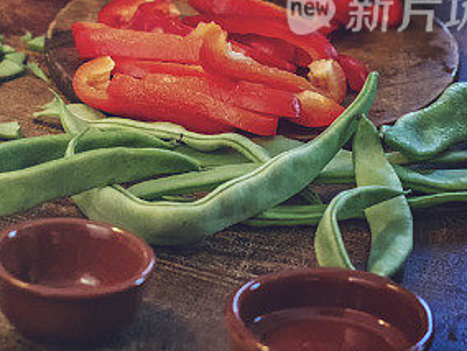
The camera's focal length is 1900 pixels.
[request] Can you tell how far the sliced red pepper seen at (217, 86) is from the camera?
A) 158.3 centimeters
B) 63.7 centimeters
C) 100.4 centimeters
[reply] C)
